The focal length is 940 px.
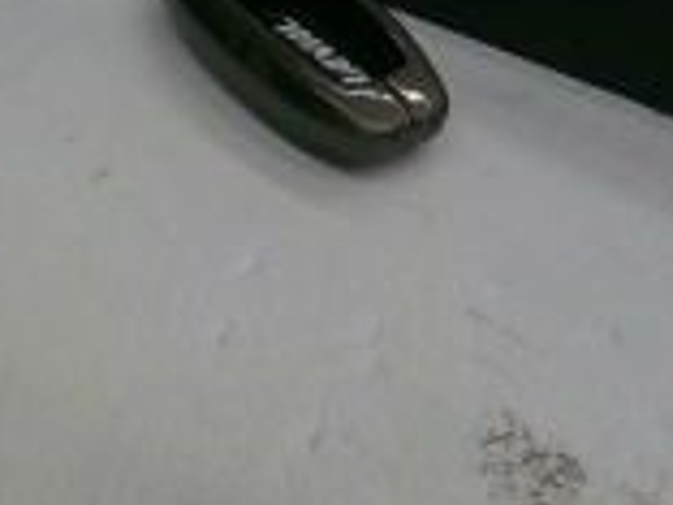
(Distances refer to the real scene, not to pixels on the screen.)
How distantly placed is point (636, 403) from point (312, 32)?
10.6 cm

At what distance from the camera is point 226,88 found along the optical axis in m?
0.23

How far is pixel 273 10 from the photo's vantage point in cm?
22.0

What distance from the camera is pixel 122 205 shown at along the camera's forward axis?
194 mm

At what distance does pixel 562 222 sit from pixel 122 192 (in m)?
0.09

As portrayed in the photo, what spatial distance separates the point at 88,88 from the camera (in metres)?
0.22

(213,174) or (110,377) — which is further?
(213,174)

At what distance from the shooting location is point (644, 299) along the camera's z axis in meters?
0.19

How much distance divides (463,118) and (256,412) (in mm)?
97

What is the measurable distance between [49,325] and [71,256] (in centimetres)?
1.8

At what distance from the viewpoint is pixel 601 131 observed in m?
0.23

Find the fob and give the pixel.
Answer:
(308, 45)

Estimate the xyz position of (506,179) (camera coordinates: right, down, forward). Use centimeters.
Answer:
(3.6, -1.5, 21.1)

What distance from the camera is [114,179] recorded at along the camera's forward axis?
0.653ft

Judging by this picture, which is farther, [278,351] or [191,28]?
[191,28]

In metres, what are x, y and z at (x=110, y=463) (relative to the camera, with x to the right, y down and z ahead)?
(-0.037, 0.035, 0.149)

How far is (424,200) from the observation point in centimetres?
20.3

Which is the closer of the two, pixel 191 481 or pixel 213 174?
pixel 191 481
